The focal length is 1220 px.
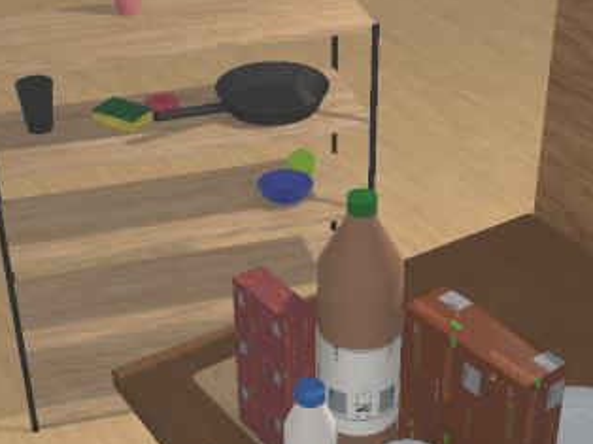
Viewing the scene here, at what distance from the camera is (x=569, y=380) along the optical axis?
143.9 cm

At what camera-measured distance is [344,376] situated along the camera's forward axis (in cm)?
126.2

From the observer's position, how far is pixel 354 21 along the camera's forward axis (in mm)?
2407

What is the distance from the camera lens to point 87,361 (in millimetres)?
2867

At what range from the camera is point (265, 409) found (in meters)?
1.316

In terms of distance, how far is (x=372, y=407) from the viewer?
1.283 meters

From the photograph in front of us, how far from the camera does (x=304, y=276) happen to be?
278.4cm

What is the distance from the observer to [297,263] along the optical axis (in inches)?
111.40

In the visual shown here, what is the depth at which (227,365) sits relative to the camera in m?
1.468

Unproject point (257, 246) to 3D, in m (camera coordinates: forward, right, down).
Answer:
(2.892, -0.092, 0.058)

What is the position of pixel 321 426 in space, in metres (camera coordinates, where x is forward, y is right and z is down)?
(1.185, 0.025, 0.198)
